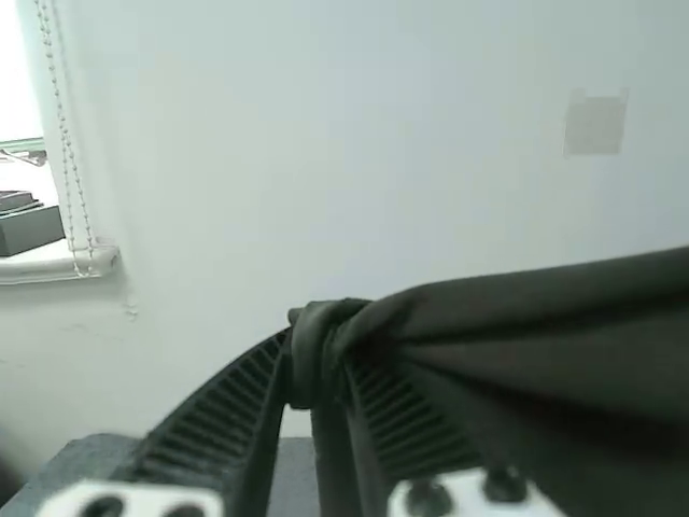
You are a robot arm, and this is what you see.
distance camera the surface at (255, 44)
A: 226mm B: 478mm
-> B
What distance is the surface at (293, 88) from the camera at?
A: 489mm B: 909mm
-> A
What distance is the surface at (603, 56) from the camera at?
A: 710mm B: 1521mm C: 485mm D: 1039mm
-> C
